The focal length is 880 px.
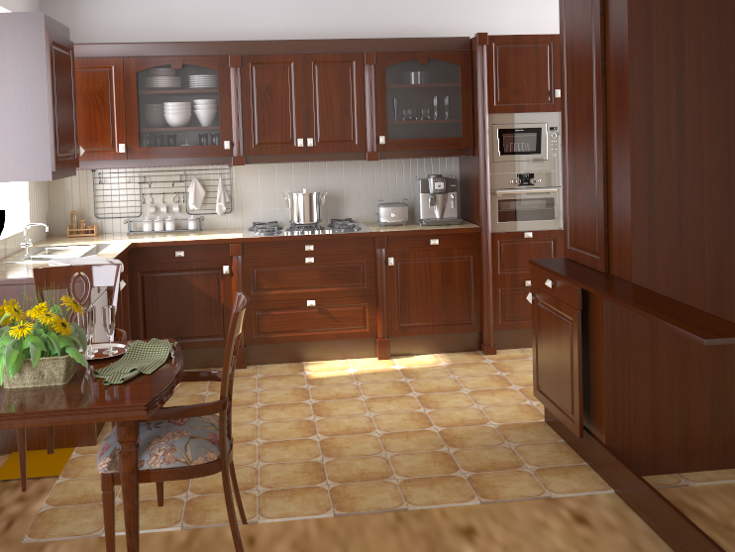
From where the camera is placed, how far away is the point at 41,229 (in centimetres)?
559

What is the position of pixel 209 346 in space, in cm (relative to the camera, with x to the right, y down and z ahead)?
(-98, 43, 551)

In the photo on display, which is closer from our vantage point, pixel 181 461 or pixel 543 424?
pixel 181 461

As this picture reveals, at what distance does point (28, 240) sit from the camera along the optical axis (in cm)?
529

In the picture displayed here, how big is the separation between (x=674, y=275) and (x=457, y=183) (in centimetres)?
237

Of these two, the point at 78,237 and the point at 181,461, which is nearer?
the point at 181,461

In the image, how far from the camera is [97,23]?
566 centimetres

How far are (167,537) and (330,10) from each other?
3.76 meters

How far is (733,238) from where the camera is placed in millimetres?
3579

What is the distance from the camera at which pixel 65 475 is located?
3.90 m

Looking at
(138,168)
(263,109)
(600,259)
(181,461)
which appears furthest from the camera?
(138,168)

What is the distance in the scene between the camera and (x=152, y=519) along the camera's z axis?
135 inches

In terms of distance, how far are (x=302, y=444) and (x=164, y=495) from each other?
2.42 feet

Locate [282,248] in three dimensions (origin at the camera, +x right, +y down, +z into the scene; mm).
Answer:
(-527, -175, 5464)

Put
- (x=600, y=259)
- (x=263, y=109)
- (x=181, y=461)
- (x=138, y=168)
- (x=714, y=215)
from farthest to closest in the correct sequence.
(x=138, y=168), (x=263, y=109), (x=600, y=259), (x=714, y=215), (x=181, y=461)

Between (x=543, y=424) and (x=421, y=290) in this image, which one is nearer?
(x=543, y=424)

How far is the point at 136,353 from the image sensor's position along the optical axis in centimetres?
274

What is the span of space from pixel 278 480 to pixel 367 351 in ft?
6.43

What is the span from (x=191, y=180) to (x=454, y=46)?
1.97 meters

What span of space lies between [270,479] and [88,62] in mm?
2907

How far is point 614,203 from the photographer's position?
3658 millimetres

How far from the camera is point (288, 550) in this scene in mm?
3177

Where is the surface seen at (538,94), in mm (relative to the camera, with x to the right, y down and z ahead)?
(1096, -1158, 5516)
